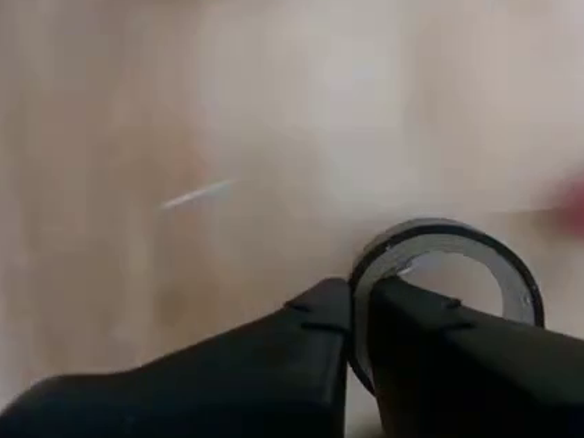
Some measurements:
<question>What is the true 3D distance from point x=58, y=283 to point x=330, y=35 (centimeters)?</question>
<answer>Approximately 9.1 cm.</answer>
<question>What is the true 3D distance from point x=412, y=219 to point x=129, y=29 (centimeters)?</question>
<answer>Approximately 8.5 cm.</answer>
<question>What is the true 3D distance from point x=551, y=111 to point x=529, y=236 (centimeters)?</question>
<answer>Approximately 3.5 cm.</answer>
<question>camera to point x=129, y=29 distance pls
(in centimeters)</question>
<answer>Roughly 10.9 cm.</answer>
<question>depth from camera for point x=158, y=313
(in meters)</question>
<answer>0.115 m, roughly.</answer>
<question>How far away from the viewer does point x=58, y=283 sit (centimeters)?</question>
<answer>Its depth is about 11.2 cm.</answer>
